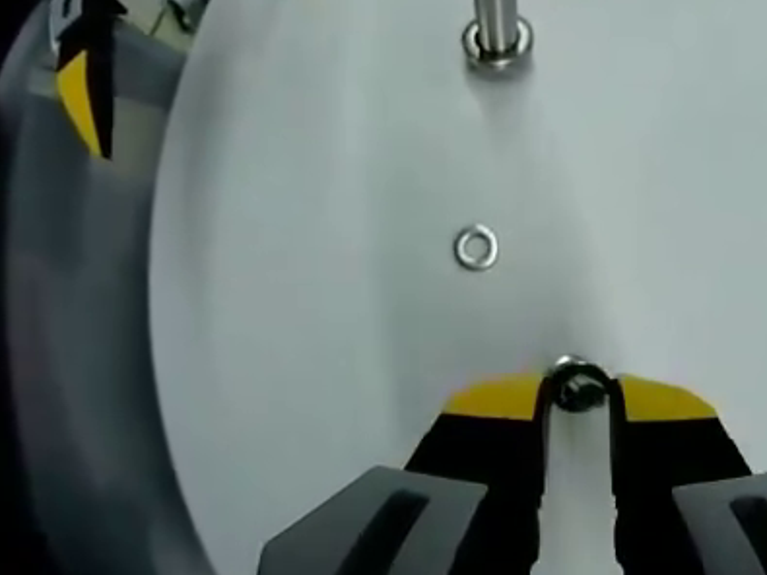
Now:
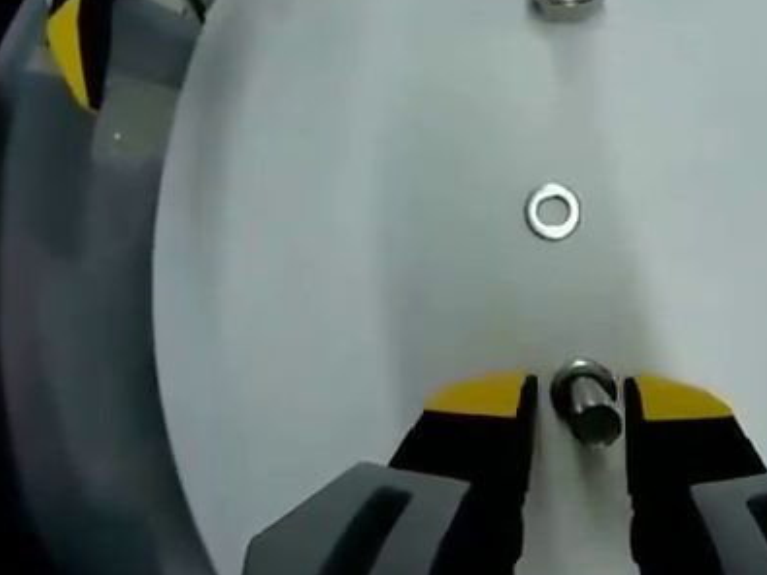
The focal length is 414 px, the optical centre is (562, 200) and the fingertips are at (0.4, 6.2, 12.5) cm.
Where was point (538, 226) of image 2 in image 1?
[466, 259]
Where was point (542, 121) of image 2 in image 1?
[476, 170]
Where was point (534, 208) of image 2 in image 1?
[462, 246]
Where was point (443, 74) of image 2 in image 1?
[393, 126]
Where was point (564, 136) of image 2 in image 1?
[495, 182]
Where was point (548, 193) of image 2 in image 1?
[473, 232]
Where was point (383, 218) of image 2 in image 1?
[347, 248]
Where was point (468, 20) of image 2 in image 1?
[415, 75]
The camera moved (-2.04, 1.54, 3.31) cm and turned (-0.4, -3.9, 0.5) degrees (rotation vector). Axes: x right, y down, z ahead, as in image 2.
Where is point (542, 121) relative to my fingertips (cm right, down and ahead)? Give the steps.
In image 1: (476, 170)
Lens distortion: small
With the camera's turn undone = (476, 170) rotated by (0.4, 3.9, -0.5) degrees = (505, 168)
Disparity in y = 168 − 121 = 47 px
Pixels from centre = 168 − 200 = -32 px
Depth = (focal length × move down − pixels from centre × move ahead) / disparity = (414 × 1.54 − (-32) × 3.31) / 47 = (637.56 − (-105.92)) / 47 = 743.48 / 47 = 15.8 cm
Right of the camera = (x − centre x) × depth / focal length = (542 − 562) × 15.8 / 414 = -0.8 cm
Down from the camera = (y − centre y) × depth / focal length = (121 − 200) × 15.8 / 414 = -3.0 cm
From the fingertips = (right, down, depth) − fingertips = (-0.8, -3.0, 15.8) − (0.4, 6.2, 12.5) = (-1.2, -9.2, 3.3) cm
Would closing now pinch that exact spot? no
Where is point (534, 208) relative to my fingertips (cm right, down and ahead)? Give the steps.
In image 1: (462, 246)
Lens distortion: too large to triangulate
Depth ≈ 14.1 cm
Right of the camera = (x − centre x) × depth / focal length = (534 − 562) × 14.1 / 414 = -1.0 cm
Down from the camera = (y − centre y) × depth / focal length = (208 − 200) × 14.1 / 414 = 0.3 cm
From the fingertips = (right, down, depth) − fingertips = (-1.0, 0.3, 14.1) − (0.4, 6.2, 12.5) = (-1.4, -5.9, 1.6) cm
Would closing now pinch that exact spot? no
